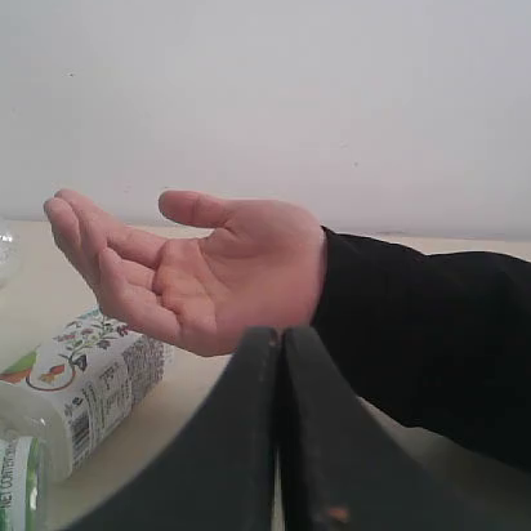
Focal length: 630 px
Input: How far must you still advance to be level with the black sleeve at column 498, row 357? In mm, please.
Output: 144mm.
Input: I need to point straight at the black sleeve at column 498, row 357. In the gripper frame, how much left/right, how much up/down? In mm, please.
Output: 101mm right and 96mm down.
